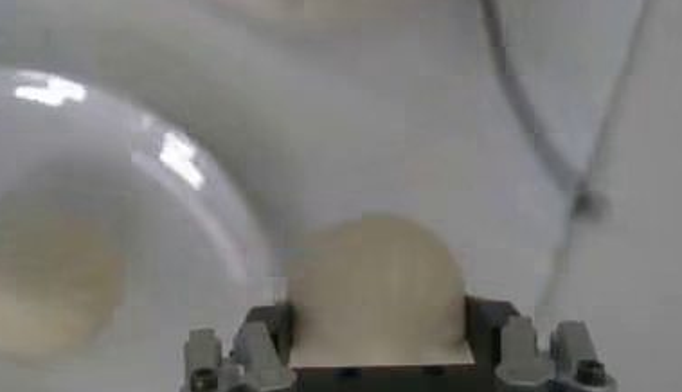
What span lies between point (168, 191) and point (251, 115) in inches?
3.08

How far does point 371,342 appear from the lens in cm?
22.3

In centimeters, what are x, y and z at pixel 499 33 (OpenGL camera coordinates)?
(13.3, 13.7, -49.1)

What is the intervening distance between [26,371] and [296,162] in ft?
0.694

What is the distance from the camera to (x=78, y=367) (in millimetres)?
375

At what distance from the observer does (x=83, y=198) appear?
37.5 centimetres

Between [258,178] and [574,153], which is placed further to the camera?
[574,153]

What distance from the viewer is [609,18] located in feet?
1.740

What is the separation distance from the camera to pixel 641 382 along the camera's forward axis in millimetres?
528

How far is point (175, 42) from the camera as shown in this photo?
0.403m

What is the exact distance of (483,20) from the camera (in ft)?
1.596

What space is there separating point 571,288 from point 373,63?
0.838 feet

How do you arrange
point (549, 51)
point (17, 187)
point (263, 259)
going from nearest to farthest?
point (17, 187) < point (263, 259) < point (549, 51)

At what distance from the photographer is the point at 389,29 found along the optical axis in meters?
0.458

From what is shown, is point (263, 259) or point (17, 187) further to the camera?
point (263, 259)

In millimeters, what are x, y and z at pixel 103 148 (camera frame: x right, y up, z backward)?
(-146, 30, -373)

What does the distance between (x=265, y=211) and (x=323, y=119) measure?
0.260 feet

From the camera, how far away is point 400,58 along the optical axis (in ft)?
1.509

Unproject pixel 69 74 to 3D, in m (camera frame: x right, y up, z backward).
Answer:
(-0.171, 0.076, -0.380)

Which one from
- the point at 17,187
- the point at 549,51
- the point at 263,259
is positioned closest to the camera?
the point at 17,187

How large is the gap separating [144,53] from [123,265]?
0.455 feet

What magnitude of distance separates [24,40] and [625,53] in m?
0.488
